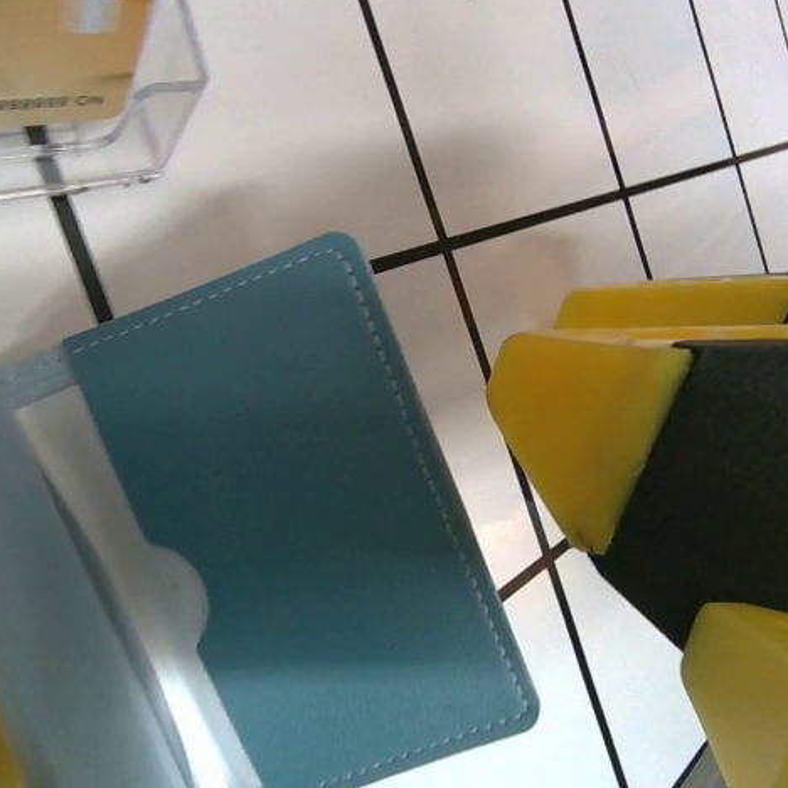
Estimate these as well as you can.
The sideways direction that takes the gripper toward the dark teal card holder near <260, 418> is left.
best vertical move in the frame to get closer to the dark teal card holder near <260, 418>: up
